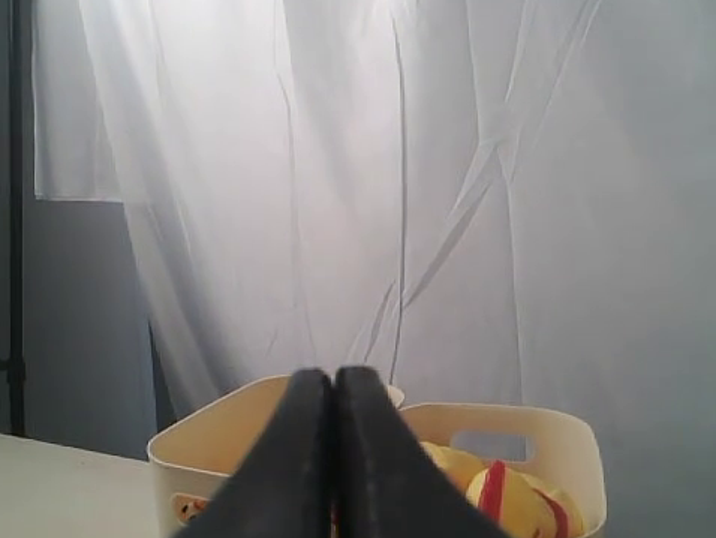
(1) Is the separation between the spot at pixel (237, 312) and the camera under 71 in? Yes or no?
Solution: Yes
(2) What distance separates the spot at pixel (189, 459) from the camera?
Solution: Around 706 mm.
